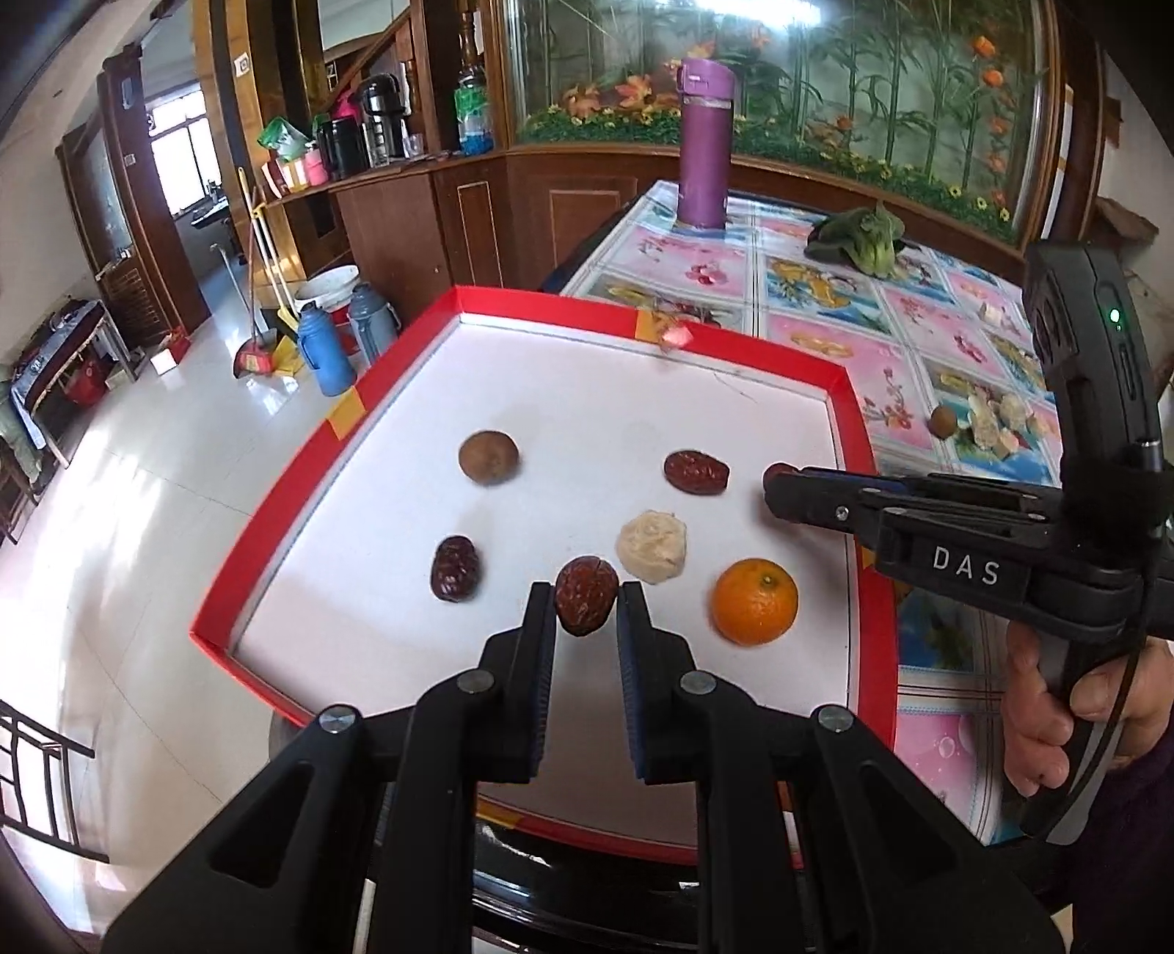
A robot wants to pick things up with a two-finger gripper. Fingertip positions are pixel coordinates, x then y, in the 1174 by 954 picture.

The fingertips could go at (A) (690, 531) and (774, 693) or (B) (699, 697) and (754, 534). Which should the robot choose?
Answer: B

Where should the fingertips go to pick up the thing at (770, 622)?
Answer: [[693, 570], [796, 658]]

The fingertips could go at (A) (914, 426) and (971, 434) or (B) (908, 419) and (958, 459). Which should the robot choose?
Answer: A

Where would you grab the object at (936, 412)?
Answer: [[918, 407], [965, 444]]

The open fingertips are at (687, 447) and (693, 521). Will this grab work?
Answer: Yes

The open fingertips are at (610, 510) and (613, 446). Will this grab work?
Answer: No

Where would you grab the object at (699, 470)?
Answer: [[641, 468], [745, 492]]

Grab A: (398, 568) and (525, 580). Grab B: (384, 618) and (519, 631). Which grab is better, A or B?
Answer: A

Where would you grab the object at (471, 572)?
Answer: [[414, 572], [506, 580]]

